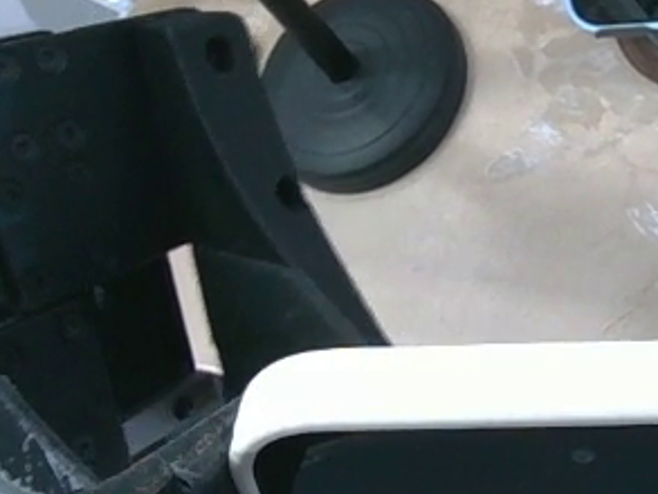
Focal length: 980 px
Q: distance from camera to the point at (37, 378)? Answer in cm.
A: 20.5 centimeters
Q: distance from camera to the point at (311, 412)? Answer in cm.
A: 11.4 centimeters
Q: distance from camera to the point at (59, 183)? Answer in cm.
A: 20.7 centimeters
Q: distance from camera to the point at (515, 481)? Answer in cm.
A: 11.4 centimeters
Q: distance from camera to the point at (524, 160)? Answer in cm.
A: 44.8 centimeters
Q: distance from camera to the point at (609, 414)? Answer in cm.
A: 10.5 centimeters
